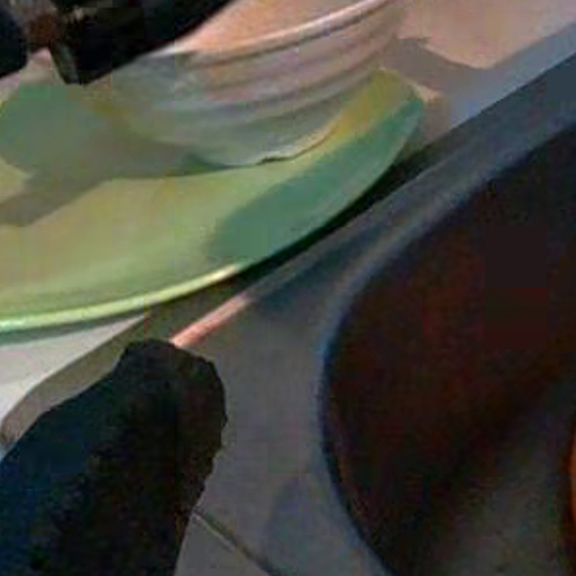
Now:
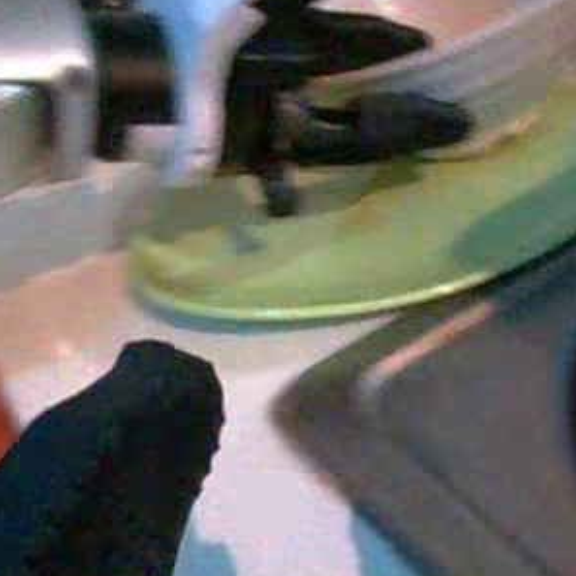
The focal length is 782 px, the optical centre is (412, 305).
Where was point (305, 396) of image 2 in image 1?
[41, 410]
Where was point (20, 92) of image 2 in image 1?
out of view
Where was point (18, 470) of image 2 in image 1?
on the gripper
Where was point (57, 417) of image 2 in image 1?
on the gripper
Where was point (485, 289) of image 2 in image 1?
[243, 280]
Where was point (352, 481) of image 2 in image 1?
hidden
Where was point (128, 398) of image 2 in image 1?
on the gripper
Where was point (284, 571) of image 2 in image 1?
out of view
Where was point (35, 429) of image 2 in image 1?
on the gripper
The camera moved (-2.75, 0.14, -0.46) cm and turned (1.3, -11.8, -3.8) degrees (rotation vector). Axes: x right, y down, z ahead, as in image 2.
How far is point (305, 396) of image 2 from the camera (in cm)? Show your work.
Match in image 1: (41, 410)
Lens distortion: small
Corrected for the turn = (41, 410) rotated by (-1.3, 11.8, 3.8) degrees = (216, 402)
Parallax in x = 216 - 305 = -89 px
Pixels from centre = 216 - 412 = -196 px
Depth = (focal length · move right - pixels from centre · move ahead) / parallax = (782 · (-2.75) - (-196) · (-0.46)) / (-89) = (-2150.5 - 90.16) / (-89) = -2240.66 / (-89) = 25.2 cm
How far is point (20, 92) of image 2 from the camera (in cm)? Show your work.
Match in image 1: out of view, so can't triangulate
Estimated depth ≈ 22.0 cm
